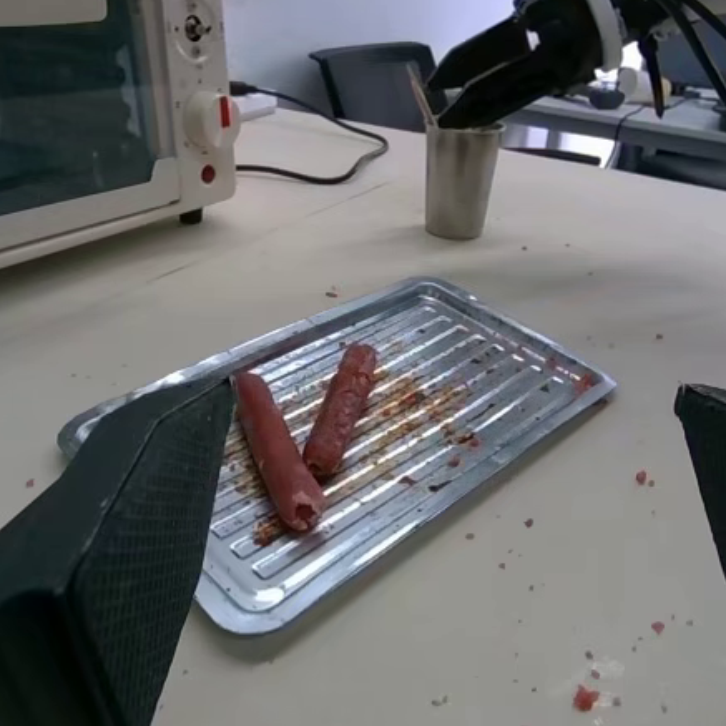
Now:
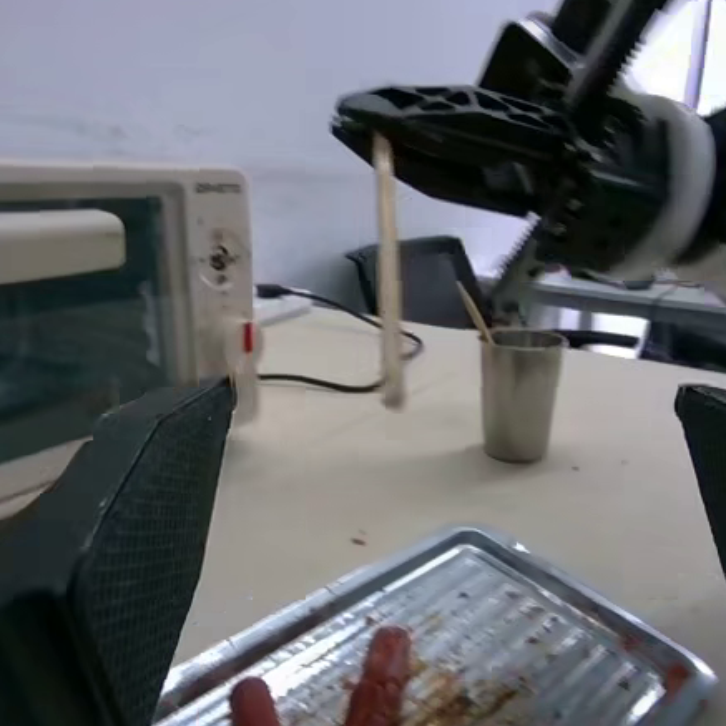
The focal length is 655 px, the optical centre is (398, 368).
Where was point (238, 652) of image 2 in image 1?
[235, 358]
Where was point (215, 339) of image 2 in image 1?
[192, 113]
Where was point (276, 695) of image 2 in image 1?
[269, 385]
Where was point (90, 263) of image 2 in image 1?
[77, 14]
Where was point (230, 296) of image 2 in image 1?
[205, 70]
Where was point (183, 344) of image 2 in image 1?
[162, 114]
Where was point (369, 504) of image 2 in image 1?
[339, 268]
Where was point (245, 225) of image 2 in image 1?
out of view
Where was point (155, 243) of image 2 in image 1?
[130, 6]
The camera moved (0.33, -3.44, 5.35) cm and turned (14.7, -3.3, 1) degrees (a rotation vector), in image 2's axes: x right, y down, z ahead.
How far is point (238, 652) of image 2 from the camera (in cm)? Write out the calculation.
Match in image 1: (235, 358)
Lens distortion: small
Corrected for the turn = (235, 358) rotated by (-14.7, 3.3, -1) degrees = (272, 531)
Shift in y = 531 - 652 = -121 px
Pixels from centre = 531 - 368 = 163 px
Depth = (focal length * move down - pixels from centre * move ahead) / shift = (655 * (-3.44) - 163 * 5.35) / (-121) = (-2253.2 - 872.05) / (-121) = -3125.25 / (-121) = 25.8 cm
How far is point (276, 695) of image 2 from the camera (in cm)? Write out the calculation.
Match in image 1: (269, 385)
Lens distortion: small
Corrected for the turn = (269, 385) rotated by (-14.7, 3.3, -1) degrees = (305, 559)
Shift in y = 559 - 695 = -136 px
Pixels from centre = 559 - 368 = 191 px
Depth = (focal length * move down - pixels from centre * move ahead) / shift = (655 * (-3.44) - 191 * 5.35) / (-136) = (-2253.2 - 1021.85) / (-136) = -3275.05 / (-136) = 24.1 cm
